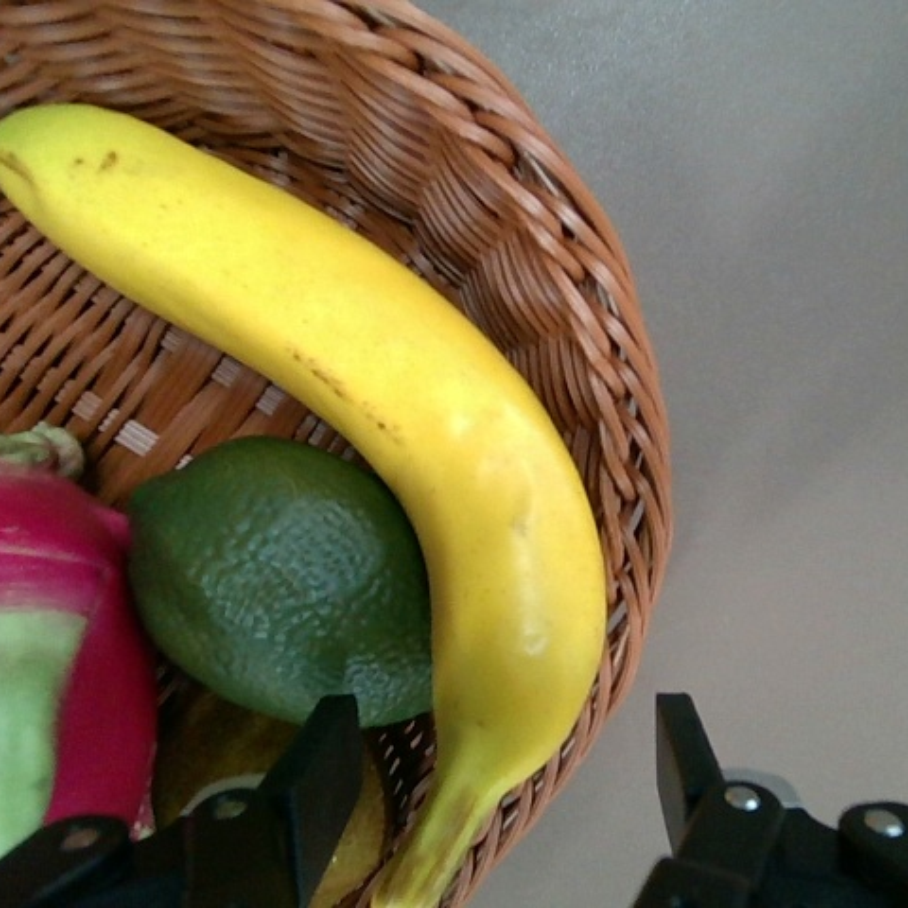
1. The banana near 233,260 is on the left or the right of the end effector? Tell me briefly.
For alignment with the banana near 233,260, the direction of travel is left.
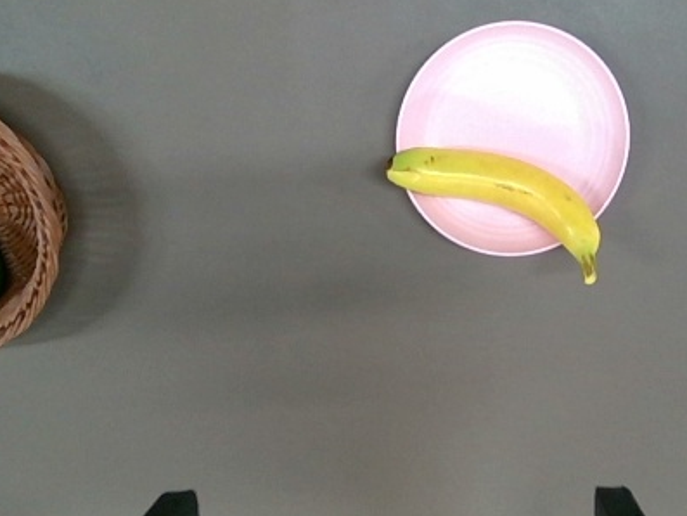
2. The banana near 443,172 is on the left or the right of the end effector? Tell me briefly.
For alignment with the banana near 443,172, the direction of travel is right.
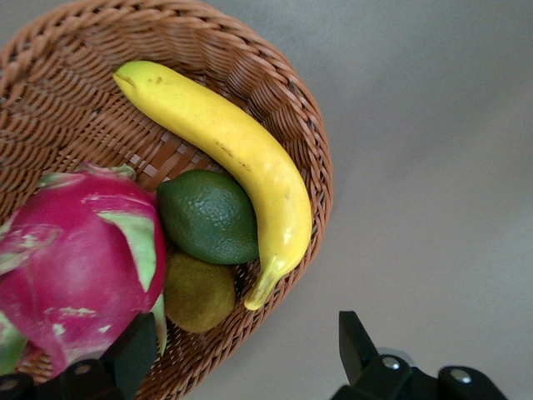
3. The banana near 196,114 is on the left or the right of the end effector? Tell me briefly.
For alignment with the banana near 196,114, the direction of travel is left.
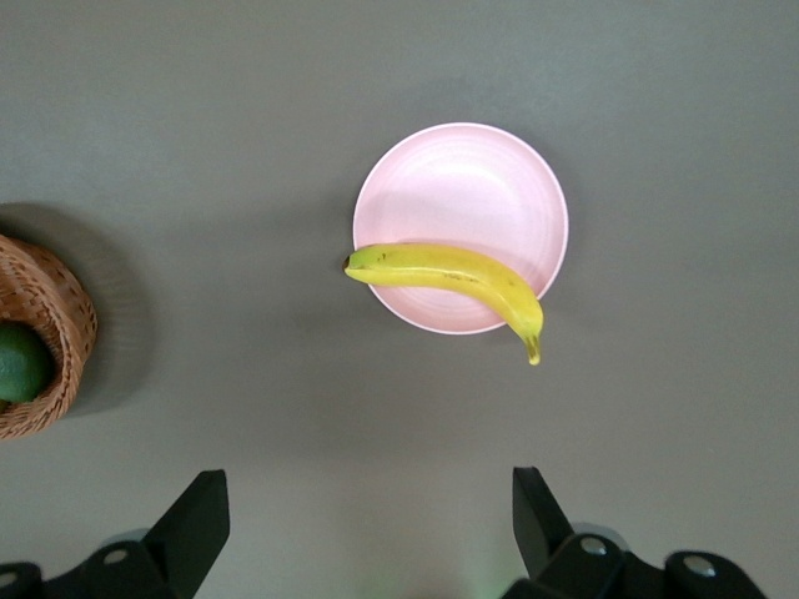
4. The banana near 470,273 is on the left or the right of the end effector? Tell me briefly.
For alignment with the banana near 470,273, the direction of travel is right.
